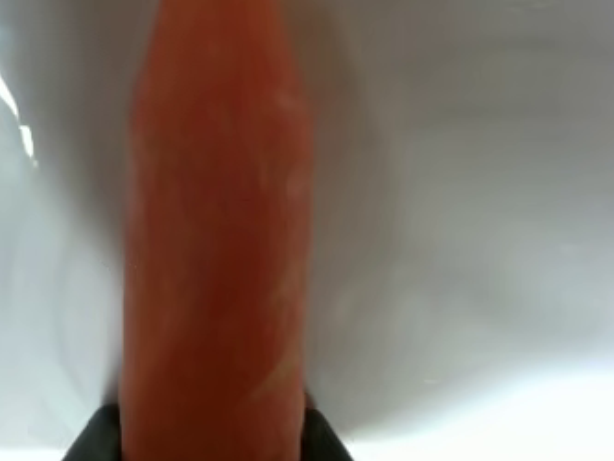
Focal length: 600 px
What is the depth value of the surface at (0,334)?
8.2cm from the camera.

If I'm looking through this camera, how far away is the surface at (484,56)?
Its depth is about 6.9cm.

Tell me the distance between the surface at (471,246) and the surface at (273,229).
About 3.0cm apart.

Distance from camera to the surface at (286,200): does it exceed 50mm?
yep

